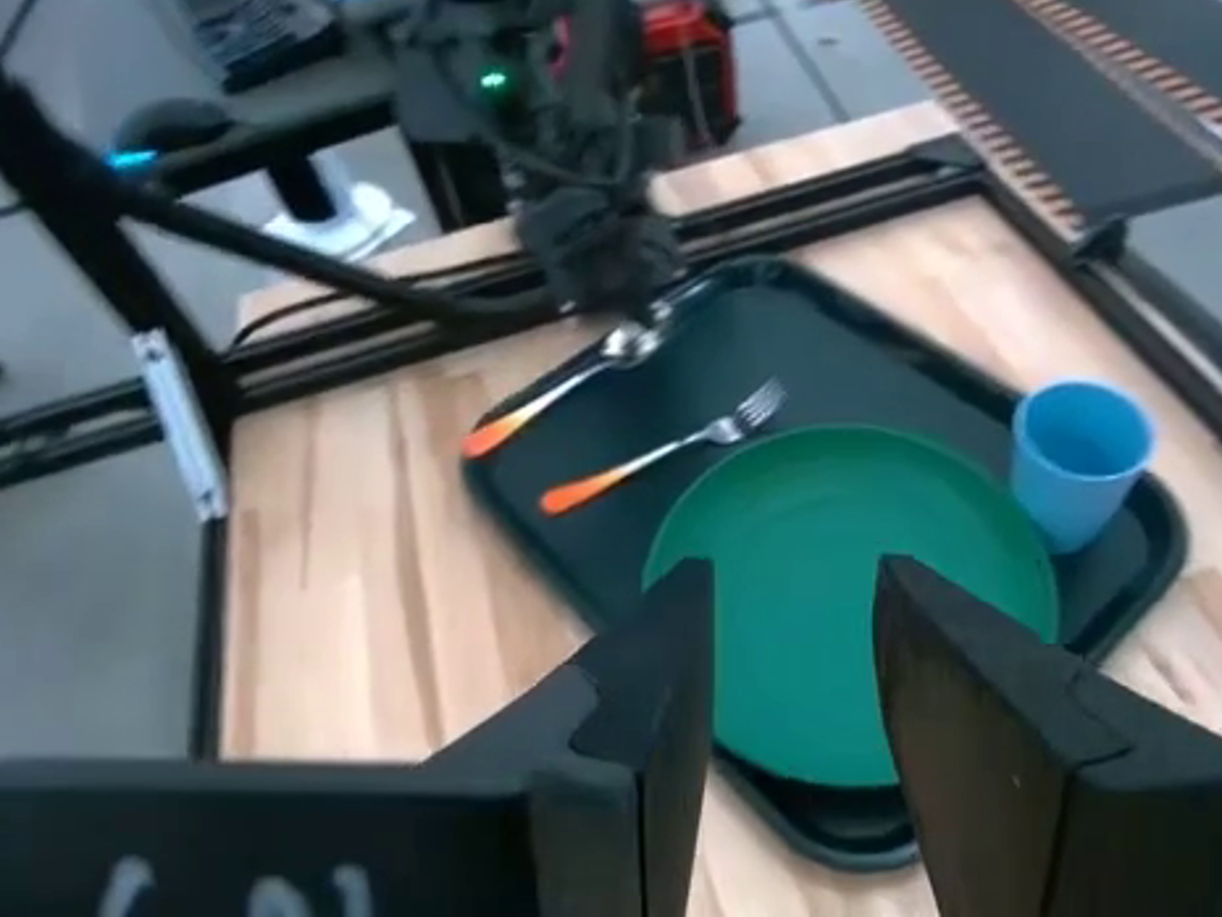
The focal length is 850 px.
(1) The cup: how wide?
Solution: I'd say 77 mm.
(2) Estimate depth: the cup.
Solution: About 560 mm.
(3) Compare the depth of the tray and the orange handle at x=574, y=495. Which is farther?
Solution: The tray is more distant.
